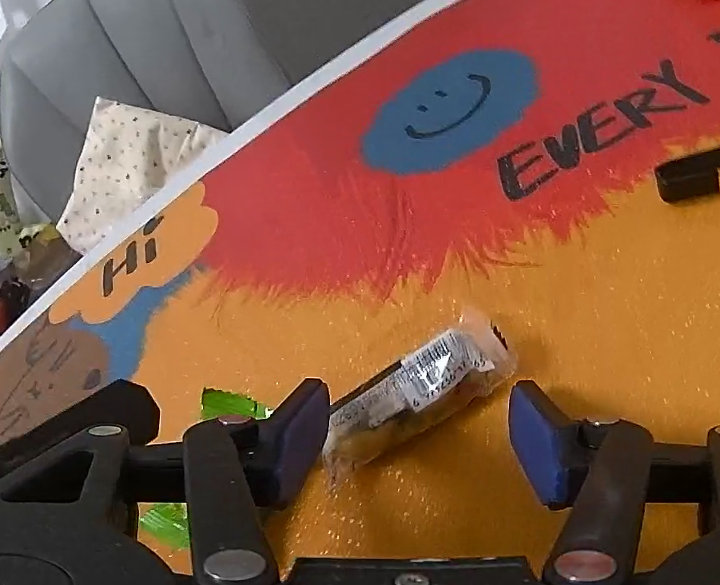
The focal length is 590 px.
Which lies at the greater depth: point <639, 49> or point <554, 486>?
point <639, 49>
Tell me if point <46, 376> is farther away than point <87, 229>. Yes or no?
no
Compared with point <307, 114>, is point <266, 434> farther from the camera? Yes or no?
no
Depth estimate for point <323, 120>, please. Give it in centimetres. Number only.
34.0
